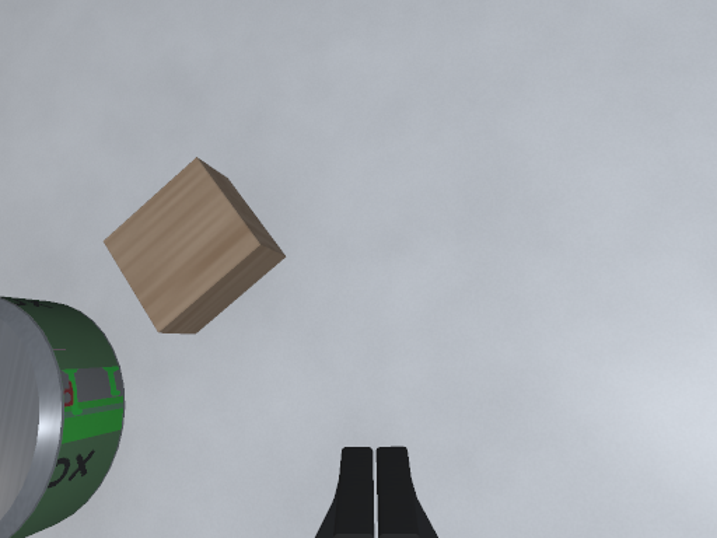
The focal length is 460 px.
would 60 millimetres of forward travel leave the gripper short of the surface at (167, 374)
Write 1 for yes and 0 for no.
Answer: 0
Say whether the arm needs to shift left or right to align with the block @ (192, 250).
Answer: left
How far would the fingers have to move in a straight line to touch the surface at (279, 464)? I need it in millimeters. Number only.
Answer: 37
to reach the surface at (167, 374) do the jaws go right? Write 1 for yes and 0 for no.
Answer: 0
